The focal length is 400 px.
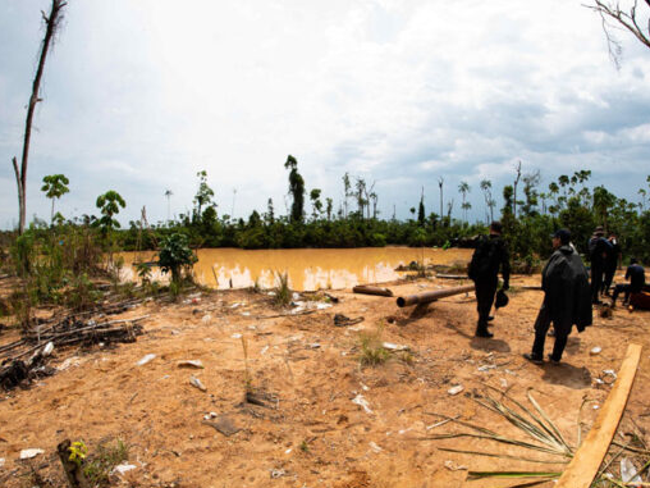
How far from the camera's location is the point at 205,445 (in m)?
3.13

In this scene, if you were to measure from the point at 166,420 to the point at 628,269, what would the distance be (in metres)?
8.18

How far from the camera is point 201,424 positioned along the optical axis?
3.40m

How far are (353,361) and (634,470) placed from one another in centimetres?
270

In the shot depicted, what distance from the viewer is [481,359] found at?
481 cm

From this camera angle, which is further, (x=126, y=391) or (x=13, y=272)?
(x=13, y=272)

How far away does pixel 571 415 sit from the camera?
136 inches

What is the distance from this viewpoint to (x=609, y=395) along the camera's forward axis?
3.73 meters

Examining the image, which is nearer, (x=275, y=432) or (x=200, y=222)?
(x=275, y=432)

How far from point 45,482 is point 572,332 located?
6.42 meters

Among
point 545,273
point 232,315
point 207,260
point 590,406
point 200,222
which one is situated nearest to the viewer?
point 590,406

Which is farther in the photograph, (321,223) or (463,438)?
(321,223)

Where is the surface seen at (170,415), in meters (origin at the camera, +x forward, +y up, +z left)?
(3.50, -1.52, 1.35)

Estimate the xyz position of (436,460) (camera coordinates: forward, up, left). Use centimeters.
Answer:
(292, -165, -85)

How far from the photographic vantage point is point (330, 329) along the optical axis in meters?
5.84

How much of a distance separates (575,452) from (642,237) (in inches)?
581

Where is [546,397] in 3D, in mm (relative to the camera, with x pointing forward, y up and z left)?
(3820, -1547, -2231)

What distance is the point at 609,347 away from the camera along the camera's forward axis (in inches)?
201

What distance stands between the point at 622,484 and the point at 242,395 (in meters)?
3.11

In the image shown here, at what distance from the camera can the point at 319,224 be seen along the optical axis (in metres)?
28.7

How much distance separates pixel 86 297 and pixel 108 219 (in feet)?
8.65

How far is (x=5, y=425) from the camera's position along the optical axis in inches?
134

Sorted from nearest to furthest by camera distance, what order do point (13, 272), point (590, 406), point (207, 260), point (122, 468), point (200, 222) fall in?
point (122, 468)
point (590, 406)
point (13, 272)
point (207, 260)
point (200, 222)
